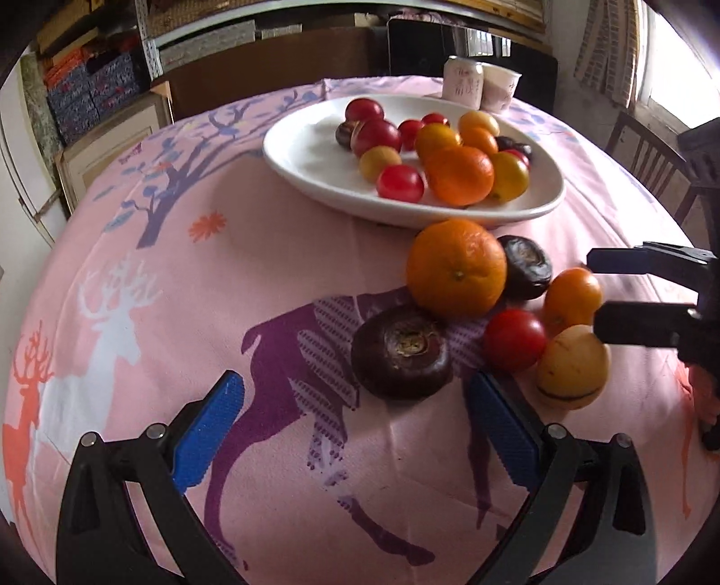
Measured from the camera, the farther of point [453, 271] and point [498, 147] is point [498, 147].
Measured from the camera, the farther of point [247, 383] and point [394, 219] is point [394, 219].
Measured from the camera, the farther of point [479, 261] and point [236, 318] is point [236, 318].
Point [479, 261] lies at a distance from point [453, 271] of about 12 mm.
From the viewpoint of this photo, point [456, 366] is 119 mm away.
